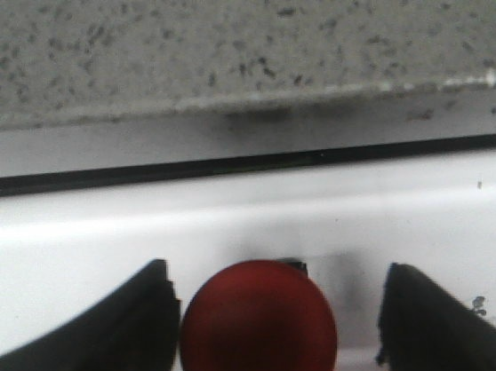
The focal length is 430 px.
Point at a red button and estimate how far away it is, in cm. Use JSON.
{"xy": [260, 341], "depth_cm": 10.3}
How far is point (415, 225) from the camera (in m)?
0.184
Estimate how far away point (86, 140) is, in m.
0.108
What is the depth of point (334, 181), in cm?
18.8
